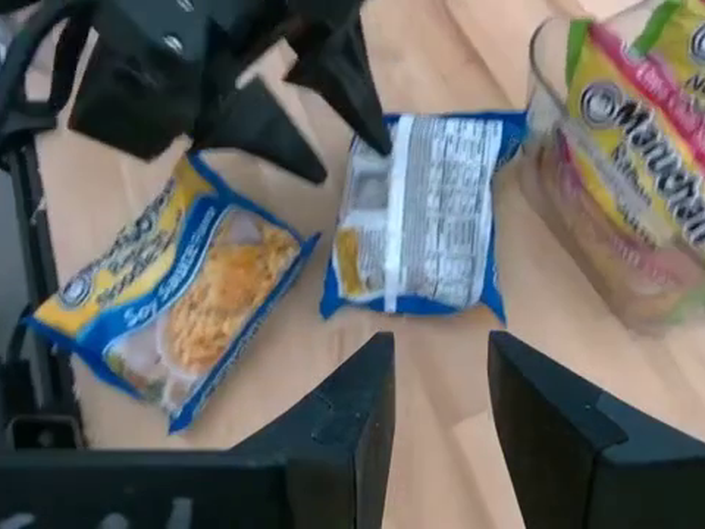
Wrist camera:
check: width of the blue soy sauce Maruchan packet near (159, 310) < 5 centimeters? No
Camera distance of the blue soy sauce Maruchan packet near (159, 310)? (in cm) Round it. 26 centimeters
